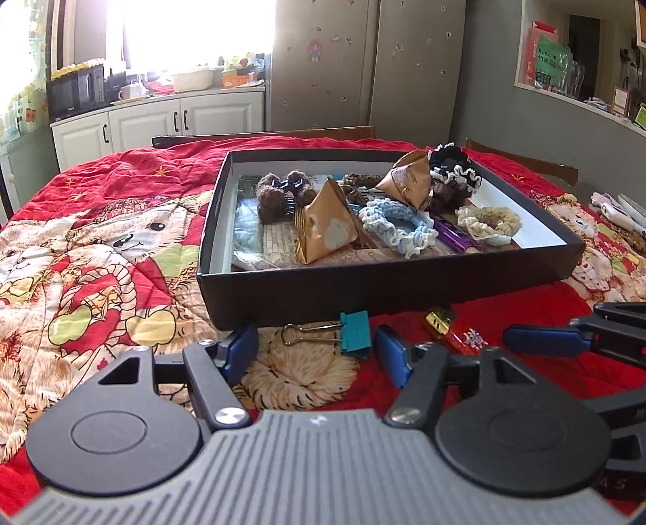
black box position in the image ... column 383, row 282
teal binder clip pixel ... column 355, row 332
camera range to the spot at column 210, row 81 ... 1443 mm
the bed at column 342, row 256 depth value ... not in the image
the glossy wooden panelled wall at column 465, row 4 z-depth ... not in the image
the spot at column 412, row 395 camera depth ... 69 mm
